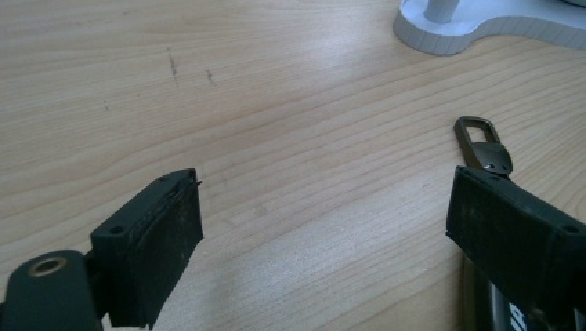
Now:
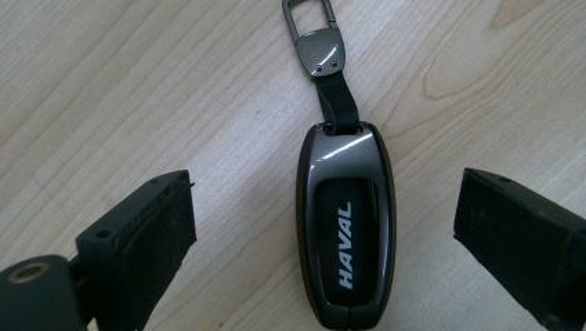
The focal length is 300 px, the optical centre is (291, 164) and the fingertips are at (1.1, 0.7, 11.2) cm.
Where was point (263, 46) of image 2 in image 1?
[435, 142]
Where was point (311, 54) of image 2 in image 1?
[485, 155]
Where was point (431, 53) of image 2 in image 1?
[579, 191]
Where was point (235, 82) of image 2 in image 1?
[408, 157]
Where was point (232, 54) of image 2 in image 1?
[410, 139]
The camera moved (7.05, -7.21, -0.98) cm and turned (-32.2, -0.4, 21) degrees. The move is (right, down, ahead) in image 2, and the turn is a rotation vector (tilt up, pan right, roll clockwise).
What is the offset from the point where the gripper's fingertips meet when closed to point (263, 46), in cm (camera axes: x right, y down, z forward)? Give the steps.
Same point in image 1: (435, 142)
Lens distortion: small
Corrected for the turn = (435, 142) rotated by (32.2, 0.4, -21) degrees = (422, -129)
Shift in y = -129 − 46 = -175 px
Pixels from centre = -129 − 164 = -293 px
Depth = (focal length × move down − pixels from centre × move ahead) / shift = (300 × (-7.21) − (-293) × (-0.98)) / (-175) = (-2163 − 287.14) / (-175) = -2450.14 / (-175) = 14.0 cm
Right of the camera = (x − centre x) × depth / focal length = (263 − 291) × 14.0 / 300 = -1.3 cm
Down from the camera = (y − centre y) × depth / focal length = (46 − 164) × 14.0 / 300 = -5.5 cm
Offset = (right, down, depth) − fingertips = (-1.3, -5.5, 14.0) − (1.1, 0.7, 11.2) = (-2.4, -6.2, 2.8) cm
Would closing now pinch that exact spot? no
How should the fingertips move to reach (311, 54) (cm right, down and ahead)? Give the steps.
Same point in image 1: (485, 155)
Lens distortion: small
Corrected for the turn = (485, 155) rotated by (32.2, 0.4, -21) degrees = (488, -136)
Shift in y = -136 − 54 = -190 px
Pixels from centre = -136 − 164 = -300 px
Depth = (focal length × move down − pixels from centre × move ahead) / shift = (300 × (-7.21) − (-300) × (-0.98)) / (-190) = (-2163 − 294) / (-190) = -2457 / (-190) = 12.9 cm
Right of the camera = (x − centre x) × depth / focal length = (311 − 291) × 12.9 / 300 = 0.9 cm
Down from the camera = (y − centre y) × depth / focal length = (54 − 164) × 12.9 / 300 = -4.7 cm
Offset = (right, down, depth) − fingertips = (0.9, -4.7, 12.9) − (1.1, 0.7, 11.2) = (-0.2, -5.4, 1.7) cm
Would closing now pinch that exact spot? no
